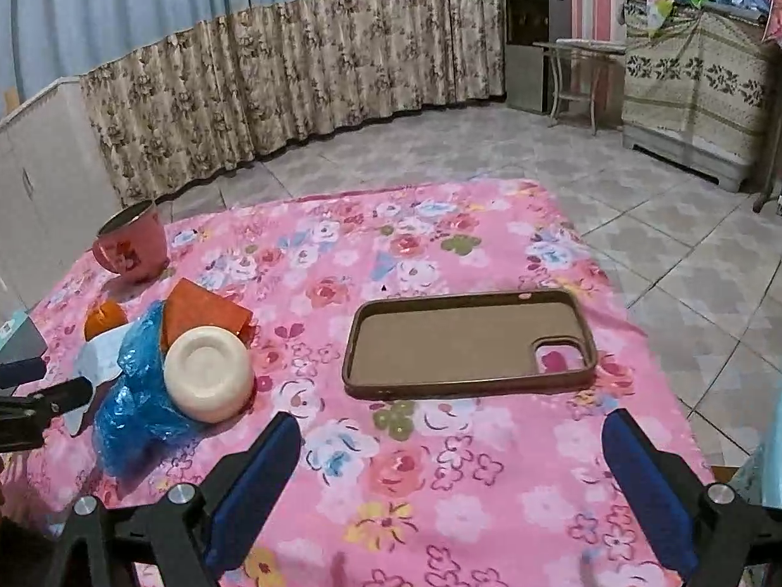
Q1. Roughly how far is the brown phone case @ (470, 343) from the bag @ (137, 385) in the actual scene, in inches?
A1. approximately 8.3 in

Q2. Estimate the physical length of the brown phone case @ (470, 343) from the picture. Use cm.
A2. approximately 15.2 cm

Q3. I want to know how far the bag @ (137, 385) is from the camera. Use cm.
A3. approximately 17.5 cm

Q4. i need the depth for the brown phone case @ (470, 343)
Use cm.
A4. approximately 23.6 cm

